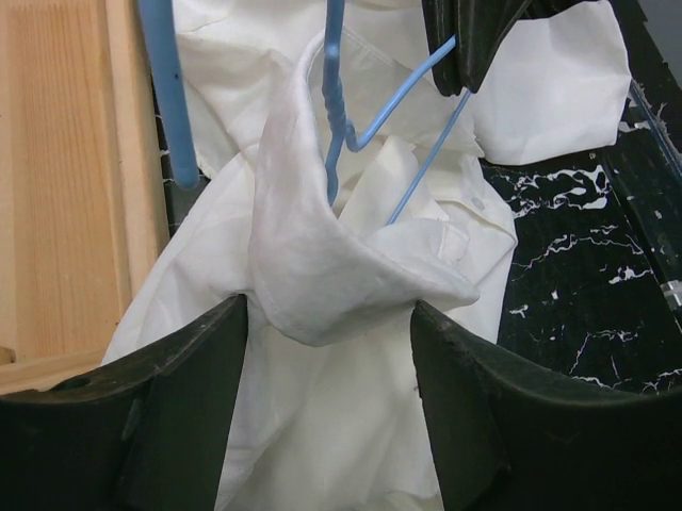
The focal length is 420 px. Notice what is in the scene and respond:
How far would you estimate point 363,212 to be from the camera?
25.1cm

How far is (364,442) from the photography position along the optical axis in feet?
0.748

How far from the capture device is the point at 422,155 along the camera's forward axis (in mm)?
280

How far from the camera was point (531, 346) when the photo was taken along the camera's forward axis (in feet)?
1.001

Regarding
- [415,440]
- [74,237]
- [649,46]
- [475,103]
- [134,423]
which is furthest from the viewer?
[649,46]

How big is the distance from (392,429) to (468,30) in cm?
19.9

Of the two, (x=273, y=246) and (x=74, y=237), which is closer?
(x=273, y=246)

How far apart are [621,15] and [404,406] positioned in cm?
47.0

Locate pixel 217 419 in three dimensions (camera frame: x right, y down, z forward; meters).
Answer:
(-0.032, 0.045, 0.115)

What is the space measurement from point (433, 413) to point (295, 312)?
53 millimetres

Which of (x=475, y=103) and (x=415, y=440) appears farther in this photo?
(x=475, y=103)

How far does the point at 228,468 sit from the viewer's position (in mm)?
162

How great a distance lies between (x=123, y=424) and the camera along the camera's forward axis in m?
0.064

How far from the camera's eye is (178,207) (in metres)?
0.295

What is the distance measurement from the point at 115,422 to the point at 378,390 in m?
0.190

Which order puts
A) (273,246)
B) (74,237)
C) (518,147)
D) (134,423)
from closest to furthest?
(134,423) < (273,246) < (74,237) < (518,147)

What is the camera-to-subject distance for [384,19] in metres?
0.269

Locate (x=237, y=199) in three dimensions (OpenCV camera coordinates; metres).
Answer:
(-0.053, -0.033, 0.233)

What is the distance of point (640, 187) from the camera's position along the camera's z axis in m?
0.369

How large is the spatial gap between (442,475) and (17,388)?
0.666ft

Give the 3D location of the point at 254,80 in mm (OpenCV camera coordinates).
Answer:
(-48, -108, 253)

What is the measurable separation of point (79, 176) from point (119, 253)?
0.215 ft

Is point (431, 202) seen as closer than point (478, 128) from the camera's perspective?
Yes
